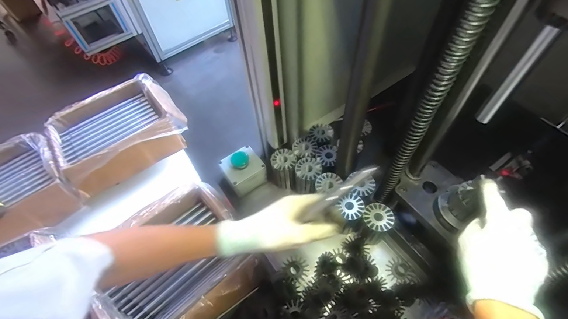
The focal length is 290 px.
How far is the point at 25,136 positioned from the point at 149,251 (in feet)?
2.23

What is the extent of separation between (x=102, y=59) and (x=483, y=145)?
2767mm

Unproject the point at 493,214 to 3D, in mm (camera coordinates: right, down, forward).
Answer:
(248, 66, 342)

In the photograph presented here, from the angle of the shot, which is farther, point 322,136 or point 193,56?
point 193,56

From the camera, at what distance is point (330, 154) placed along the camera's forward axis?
1.966 feet

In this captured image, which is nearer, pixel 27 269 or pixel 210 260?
pixel 27 269

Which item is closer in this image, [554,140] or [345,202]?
[345,202]

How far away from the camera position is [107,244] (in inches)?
14.09

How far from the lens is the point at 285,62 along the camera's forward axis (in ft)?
1.61

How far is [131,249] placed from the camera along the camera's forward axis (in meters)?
0.36

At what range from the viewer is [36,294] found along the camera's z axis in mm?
278

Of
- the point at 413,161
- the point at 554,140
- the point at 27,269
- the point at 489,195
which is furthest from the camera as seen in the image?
the point at 554,140

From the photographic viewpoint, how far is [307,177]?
57.2 cm

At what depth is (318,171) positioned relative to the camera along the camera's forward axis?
580mm

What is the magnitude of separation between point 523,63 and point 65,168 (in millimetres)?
871

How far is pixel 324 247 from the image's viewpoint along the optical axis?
571 millimetres

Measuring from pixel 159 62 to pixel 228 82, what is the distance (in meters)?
0.66

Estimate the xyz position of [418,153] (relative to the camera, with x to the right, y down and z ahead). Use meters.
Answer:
(0.223, -0.011, 0.480)

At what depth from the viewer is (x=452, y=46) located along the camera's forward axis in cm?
29.2

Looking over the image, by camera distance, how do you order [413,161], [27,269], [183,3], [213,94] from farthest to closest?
[183,3]
[213,94]
[413,161]
[27,269]

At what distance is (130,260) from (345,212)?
351 millimetres

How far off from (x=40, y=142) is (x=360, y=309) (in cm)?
88.1

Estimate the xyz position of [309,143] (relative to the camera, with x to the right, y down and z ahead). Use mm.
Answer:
(54, -35, 623)
